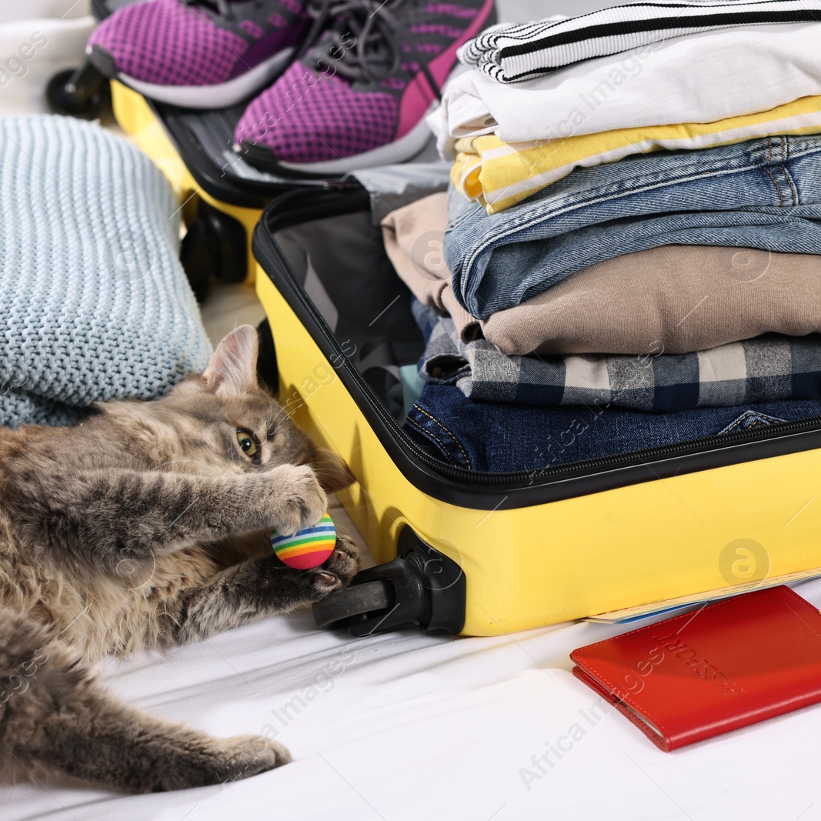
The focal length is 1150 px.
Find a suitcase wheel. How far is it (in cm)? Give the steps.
Location: (400, 593)
Endpoints: (313, 615), (465, 579)
Apparent size = √((465 − 313)² + (615 − 579)²) = 156 px
True size ≈ 9.2 cm
Depth = focal length × true size / apparent size = 1150 × 9.2 / 156 = 67.8 cm
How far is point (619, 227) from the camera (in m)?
0.673
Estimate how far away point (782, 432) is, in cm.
66.5
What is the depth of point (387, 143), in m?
0.982
